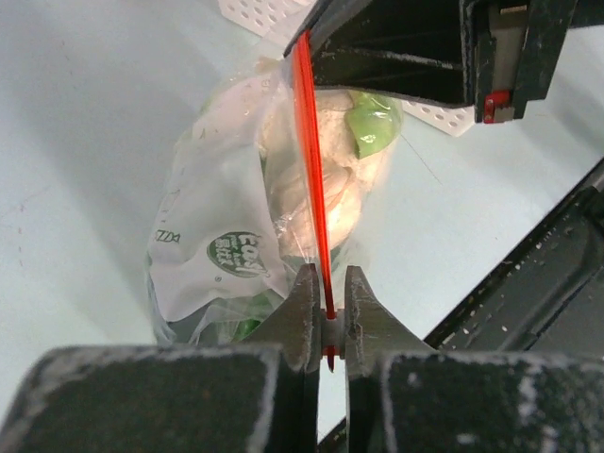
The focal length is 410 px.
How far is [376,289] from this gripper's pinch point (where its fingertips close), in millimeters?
225

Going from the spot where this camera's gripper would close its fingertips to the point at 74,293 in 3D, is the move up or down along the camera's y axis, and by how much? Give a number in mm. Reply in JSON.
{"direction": "down", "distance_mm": 35}

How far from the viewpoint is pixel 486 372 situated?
31 mm

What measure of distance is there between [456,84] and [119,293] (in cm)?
30.6

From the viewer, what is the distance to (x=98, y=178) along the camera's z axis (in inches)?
14.46

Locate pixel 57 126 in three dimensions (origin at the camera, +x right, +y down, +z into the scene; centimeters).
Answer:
(-21.3, -8.7, 37.5)

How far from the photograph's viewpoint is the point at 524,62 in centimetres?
11.7

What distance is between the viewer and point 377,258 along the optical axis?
14.56 inches

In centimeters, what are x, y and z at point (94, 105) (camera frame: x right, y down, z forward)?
(-18.5, -10.9, 38.2)

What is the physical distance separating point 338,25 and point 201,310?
11.3 centimetres

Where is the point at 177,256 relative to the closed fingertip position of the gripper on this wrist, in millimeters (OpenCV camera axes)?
(-60, -8, 11)

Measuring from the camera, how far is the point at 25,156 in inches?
14.46

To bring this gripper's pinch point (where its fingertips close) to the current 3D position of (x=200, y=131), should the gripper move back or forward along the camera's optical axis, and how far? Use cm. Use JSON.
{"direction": "forward", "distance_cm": 4.4}

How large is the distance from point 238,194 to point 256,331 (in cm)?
8.1

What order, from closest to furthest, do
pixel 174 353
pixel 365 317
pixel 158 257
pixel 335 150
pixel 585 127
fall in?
pixel 174 353 → pixel 365 317 → pixel 158 257 → pixel 335 150 → pixel 585 127

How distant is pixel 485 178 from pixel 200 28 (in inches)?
12.61

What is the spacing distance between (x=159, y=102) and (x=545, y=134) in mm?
394

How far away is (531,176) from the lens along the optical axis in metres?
0.401

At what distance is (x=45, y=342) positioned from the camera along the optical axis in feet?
1.101

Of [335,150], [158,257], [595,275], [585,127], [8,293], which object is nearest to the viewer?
[158,257]

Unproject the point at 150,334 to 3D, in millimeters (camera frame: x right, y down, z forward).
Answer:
(-122, 88, 341)

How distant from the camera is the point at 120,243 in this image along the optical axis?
35.6cm

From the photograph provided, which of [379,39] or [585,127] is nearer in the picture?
[379,39]

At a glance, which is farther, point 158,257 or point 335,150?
point 335,150

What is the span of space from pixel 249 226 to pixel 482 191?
31.2cm

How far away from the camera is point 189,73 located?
1.299ft

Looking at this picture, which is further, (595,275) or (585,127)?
(585,127)
